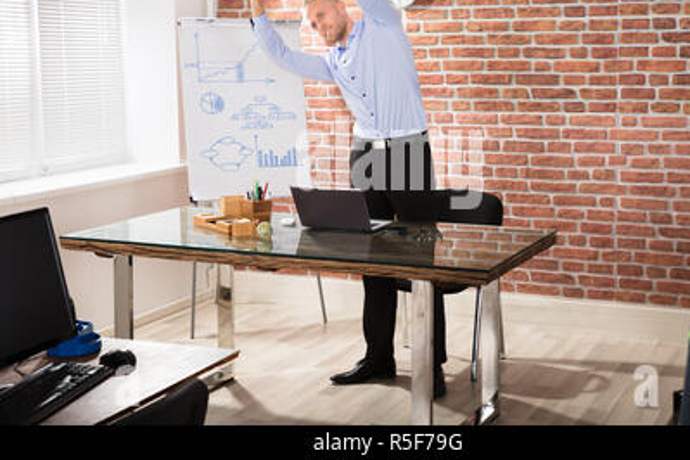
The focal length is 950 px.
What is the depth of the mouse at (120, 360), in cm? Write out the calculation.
Endpoints: (98, 361), (137, 361)
Physical size ≈ 9.5 cm
Size in pixels = 137 - 98 = 39 px
Distance from the camera = focal length × physical size / size in pixels = 950 × 9.5 / 39 = 231.4 cm
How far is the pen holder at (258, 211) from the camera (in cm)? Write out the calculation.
Endpoints: (241, 210), (272, 210)
Physical size ≈ 12.1 cm
Size in pixels = 272 - 241 = 31 px
Distance from the camera = focal length × physical size / size in pixels = 950 × 12.1 / 31 = 370.8 cm
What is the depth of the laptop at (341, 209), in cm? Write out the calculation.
Endpoints: (297, 215), (391, 220)
Physical size ≈ 34.9 cm
Size in pixels = √((391 - 297)² + (220 - 215)²) = 94 px
Distance from the camera = focal length × physical size / size in pixels = 950 × 34.9 / 94 = 352.7 cm
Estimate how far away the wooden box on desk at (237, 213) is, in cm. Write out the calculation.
Endpoints: (193, 223), (271, 201)
Physical size ≈ 32.0 cm
Size in pixels = √((271 - 193)² + (223 - 201)²) = 81 px
Distance from the camera = focal length × physical size / size in pixels = 950 × 32.0 / 81 = 375.3 cm
